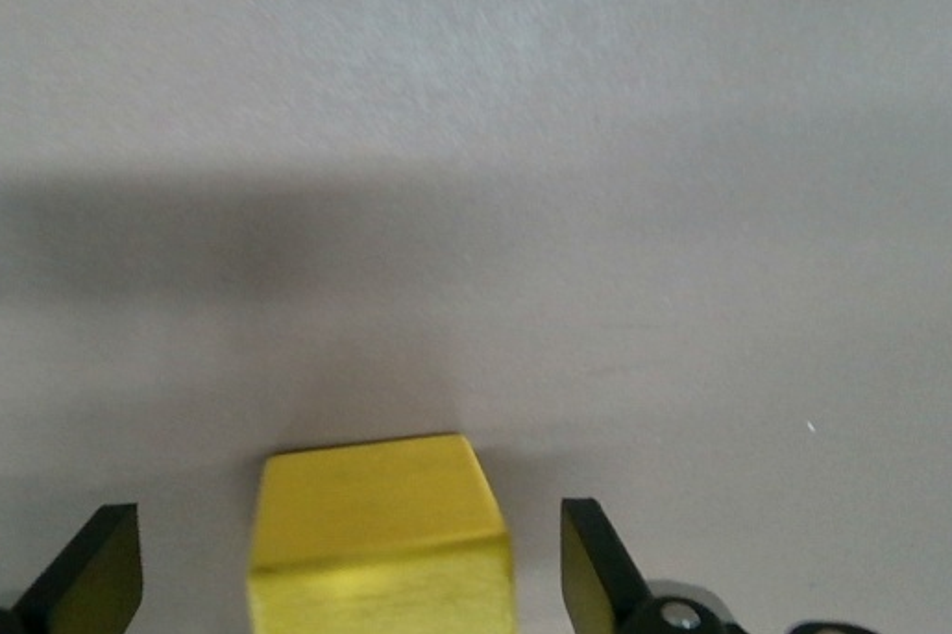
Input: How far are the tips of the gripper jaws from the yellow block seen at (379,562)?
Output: 35 millimeters.
